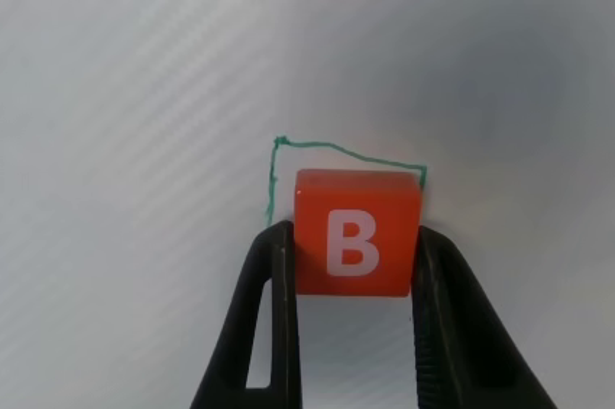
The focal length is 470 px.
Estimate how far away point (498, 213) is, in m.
0.128
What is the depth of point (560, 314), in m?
0.144
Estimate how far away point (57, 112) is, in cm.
11.8
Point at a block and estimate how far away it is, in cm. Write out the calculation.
Location: (358, 207)
Endpoints: (357, 171), (357, 295)
Apparent span = 295 − 171 = 124 px
Physical span ≈ 3.2 cm
Distance from the camera = focal length × physical span ÷ apparent span = 470 × 3.2 ÷ 124 = 12.1 cm
